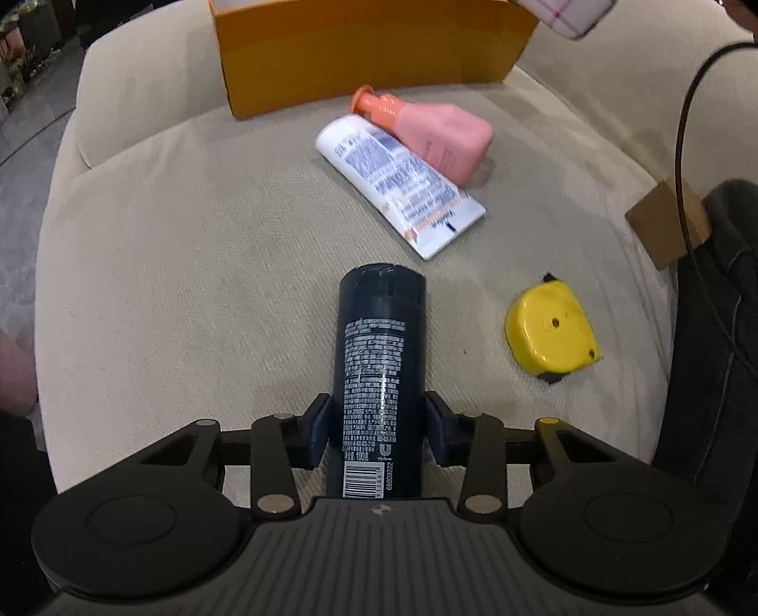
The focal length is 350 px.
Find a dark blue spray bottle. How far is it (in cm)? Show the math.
Position in the image: (379, 360)
Edges: (334, 379), (424, 384)
Span in pixels = √((424 - 334)² + (384 - 379)²) = 90 px
True span ≈ 3.4 cm
Distance from the camera = focal length × true span / span in pixels = 350 × 3.4 / 90 = 13.2 cm
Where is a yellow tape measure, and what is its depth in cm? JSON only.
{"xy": [550, 339], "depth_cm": 15.1}
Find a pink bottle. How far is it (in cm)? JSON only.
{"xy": [436, 133], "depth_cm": 18.4}
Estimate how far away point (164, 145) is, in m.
0.221
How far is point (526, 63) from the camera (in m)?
0.370
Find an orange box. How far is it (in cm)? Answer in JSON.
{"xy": [370, 52], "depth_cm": 22.4}
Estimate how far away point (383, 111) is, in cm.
19.6
